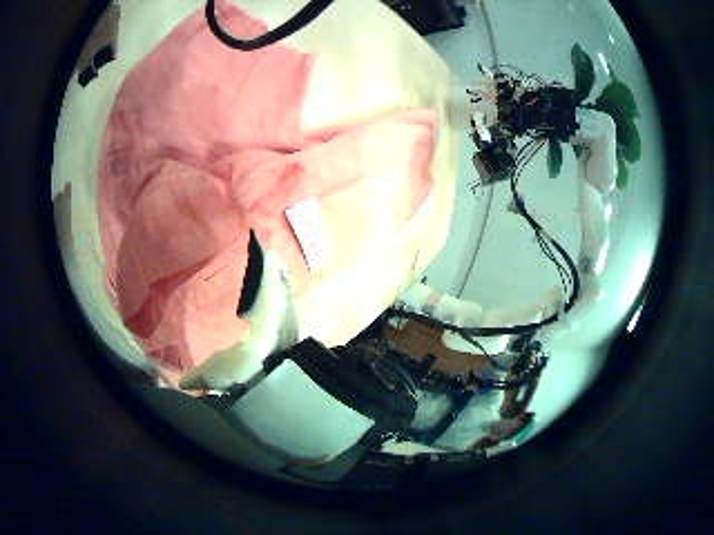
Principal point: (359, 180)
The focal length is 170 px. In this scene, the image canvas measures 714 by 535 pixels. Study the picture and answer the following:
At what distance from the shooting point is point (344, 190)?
0.226 meters

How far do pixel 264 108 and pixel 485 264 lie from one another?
1.551 meters

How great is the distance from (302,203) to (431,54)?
50.7 cm

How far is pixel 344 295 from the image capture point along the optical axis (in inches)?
11.12

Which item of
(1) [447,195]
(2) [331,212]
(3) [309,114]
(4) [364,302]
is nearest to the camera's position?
(3) [309,114]

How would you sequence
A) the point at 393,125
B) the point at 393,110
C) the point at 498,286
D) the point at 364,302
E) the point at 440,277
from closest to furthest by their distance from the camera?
the point at 393,125 → the point at 393,110 → the point at 364,302 → the point at 498,286 → the point at 440,277

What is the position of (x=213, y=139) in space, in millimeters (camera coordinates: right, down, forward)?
(-123, -35, 111)

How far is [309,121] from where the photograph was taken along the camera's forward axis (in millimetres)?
184

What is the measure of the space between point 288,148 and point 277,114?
0.108ft

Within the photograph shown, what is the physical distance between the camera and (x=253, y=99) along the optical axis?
5.07 inches

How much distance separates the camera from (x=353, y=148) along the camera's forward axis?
19.0cm

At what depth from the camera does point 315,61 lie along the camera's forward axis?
173mm

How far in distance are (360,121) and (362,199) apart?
0.380 feet

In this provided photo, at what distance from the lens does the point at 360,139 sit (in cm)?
19.6

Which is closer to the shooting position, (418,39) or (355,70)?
(355,70)

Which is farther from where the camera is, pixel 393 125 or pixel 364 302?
pixel 364 302

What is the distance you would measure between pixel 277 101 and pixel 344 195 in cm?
14.0

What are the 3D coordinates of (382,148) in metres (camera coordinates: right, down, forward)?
(0.033, -0.046, 0.235)

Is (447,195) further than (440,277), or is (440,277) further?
(440,277)

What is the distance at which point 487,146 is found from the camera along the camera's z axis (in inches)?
10.10

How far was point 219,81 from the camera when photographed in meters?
0.104

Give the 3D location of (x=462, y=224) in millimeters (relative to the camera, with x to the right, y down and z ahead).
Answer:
(764, 322, 1108)

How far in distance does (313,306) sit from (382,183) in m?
0.238
